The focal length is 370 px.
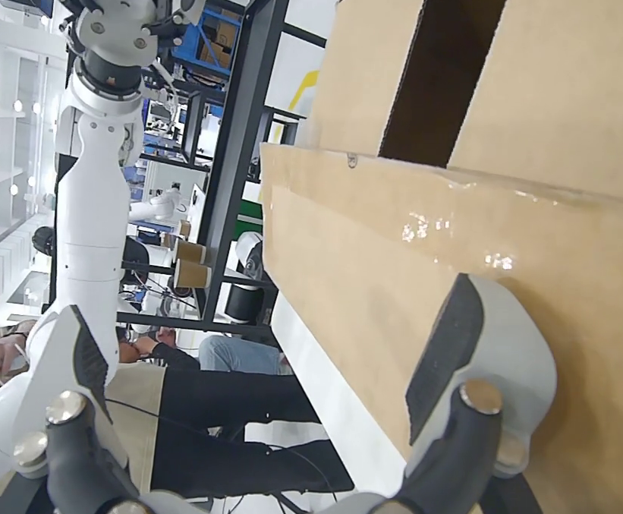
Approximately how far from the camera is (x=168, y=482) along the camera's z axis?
0.79 m

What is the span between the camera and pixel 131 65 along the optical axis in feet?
1.17

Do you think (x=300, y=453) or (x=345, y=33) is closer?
(x=345, y=33)

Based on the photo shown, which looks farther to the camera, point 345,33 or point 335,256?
point 345,33

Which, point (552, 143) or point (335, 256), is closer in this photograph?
point (552, 143)

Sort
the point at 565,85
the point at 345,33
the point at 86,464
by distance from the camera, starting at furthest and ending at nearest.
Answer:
1. the point at 345,33
2. the point at 565,85
3. the point at 86,464

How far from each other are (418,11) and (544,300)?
0.613 ft

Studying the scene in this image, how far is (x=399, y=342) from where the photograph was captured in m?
0.15

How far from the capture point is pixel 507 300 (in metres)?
0.09

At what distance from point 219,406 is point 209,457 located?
0.12 metres

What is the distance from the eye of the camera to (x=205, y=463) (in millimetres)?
837

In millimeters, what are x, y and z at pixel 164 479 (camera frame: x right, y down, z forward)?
(-336, 513, 783)

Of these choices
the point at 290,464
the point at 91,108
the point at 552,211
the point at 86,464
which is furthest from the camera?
the point at 290,464

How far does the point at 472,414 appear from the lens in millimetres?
72

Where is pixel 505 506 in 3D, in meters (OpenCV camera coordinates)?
(0.038, 0.049, 0.071)

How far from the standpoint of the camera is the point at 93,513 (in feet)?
0.18

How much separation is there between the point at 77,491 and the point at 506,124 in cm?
17.2

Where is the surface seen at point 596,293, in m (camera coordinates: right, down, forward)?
(0.062, 0.009, 0.082)

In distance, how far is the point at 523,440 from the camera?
0.247 feet

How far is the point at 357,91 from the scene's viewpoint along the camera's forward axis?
0.25m

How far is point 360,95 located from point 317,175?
0.235 feet

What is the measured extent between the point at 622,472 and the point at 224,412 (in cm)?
96.8

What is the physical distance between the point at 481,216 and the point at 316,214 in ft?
0.42
